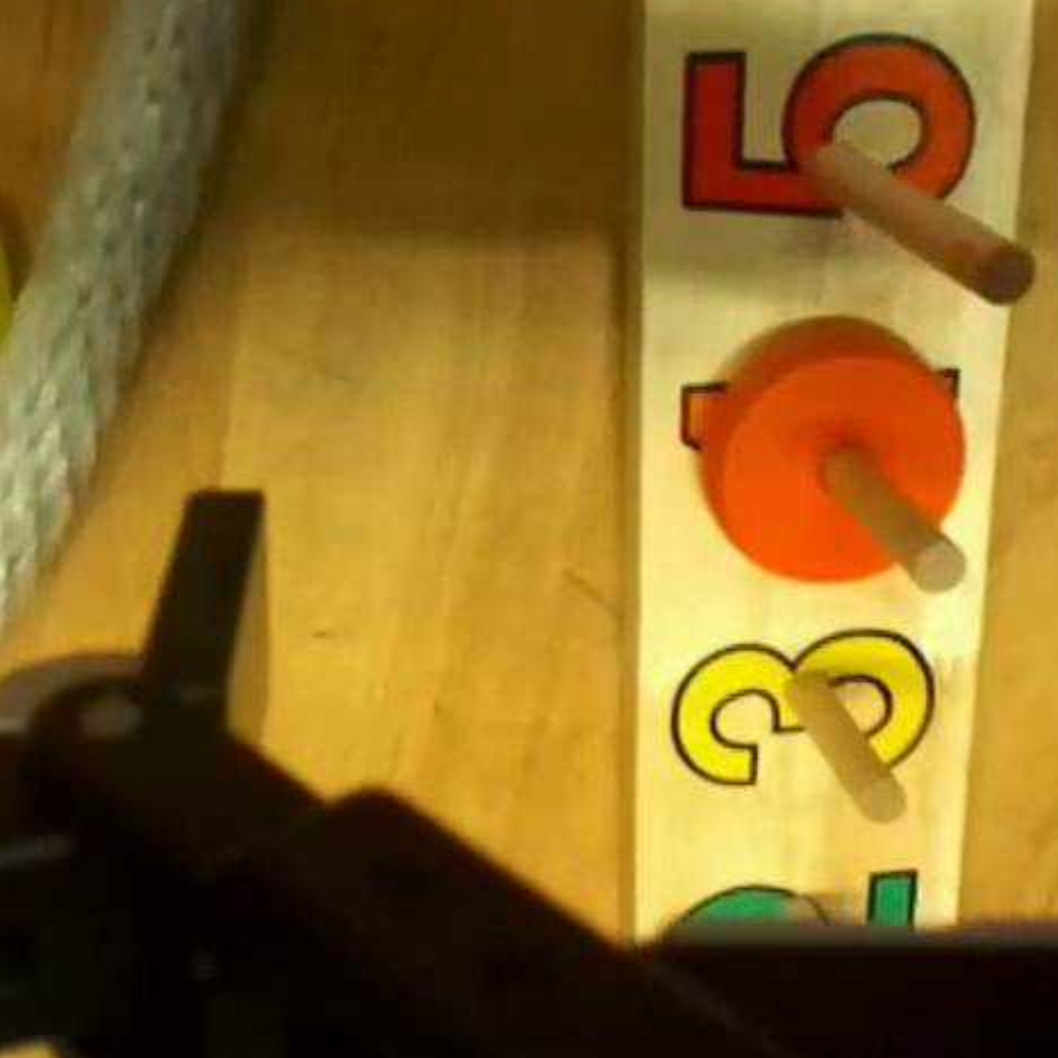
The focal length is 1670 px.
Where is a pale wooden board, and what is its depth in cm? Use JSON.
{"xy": [736, 271], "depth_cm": 23.3}
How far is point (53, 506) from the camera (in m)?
0.233
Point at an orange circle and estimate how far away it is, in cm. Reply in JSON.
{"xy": [838, 390], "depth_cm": 23.1}
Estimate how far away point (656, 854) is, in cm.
26.4
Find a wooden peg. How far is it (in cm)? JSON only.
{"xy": [817, 704], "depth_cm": 25.0}
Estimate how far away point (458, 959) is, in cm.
8.5
